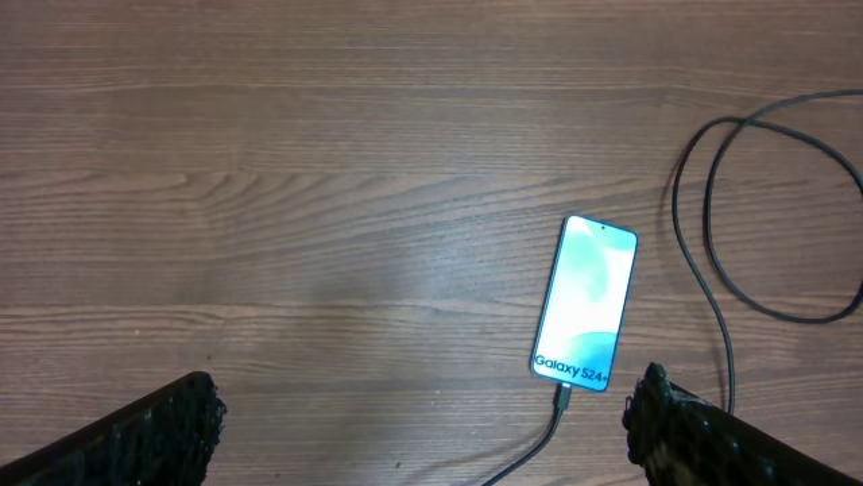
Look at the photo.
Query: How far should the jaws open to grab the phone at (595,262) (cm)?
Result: 7.5
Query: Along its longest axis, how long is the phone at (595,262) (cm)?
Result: 15.6
